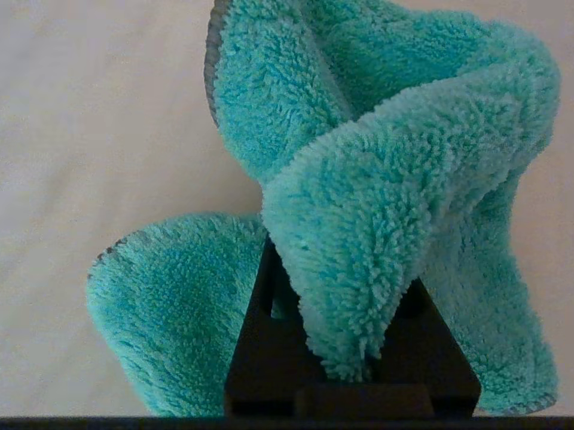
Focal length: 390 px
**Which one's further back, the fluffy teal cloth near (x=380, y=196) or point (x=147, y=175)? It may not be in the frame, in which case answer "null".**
point (x=147, y=175)

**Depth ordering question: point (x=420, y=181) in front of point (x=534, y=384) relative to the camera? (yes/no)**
yes

